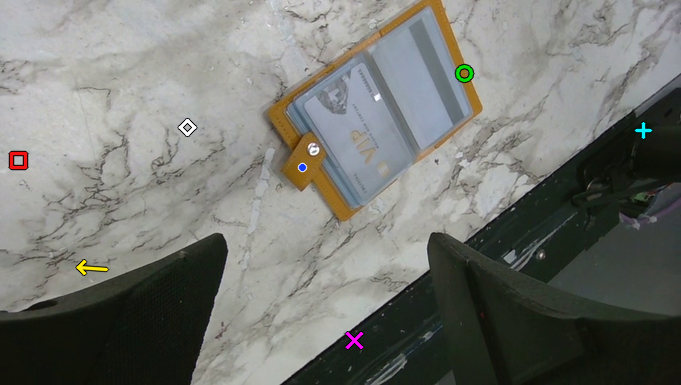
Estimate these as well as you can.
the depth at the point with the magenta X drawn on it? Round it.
Approximately 12 inches.
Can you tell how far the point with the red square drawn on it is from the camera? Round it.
Approximately 7 inches.
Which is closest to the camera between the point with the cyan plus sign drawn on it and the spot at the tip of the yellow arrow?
The spot at the tip of the yellow arrow.
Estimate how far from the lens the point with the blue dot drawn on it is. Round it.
Approximately 9 inches.
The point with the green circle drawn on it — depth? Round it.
Approximately 11 inches.
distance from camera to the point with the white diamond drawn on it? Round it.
Approximately 9 inches.
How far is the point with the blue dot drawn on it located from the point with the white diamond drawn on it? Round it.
Approximately 3 inches.
